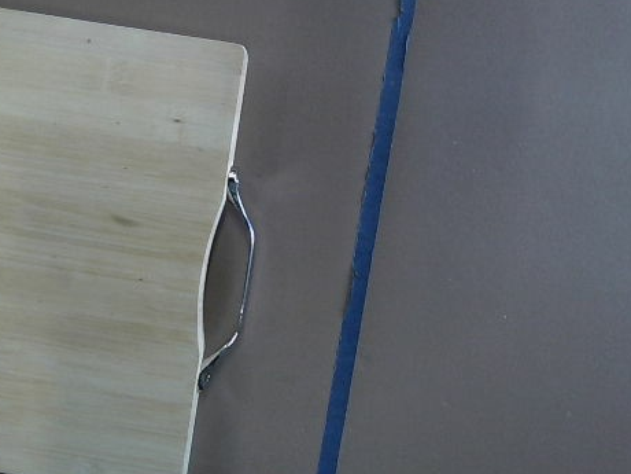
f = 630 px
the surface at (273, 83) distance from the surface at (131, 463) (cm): 21.7
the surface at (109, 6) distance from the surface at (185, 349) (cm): 18.9
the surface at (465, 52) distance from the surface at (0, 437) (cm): 32.3
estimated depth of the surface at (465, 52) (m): 0.337
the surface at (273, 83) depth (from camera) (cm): 33.6
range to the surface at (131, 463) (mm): 343
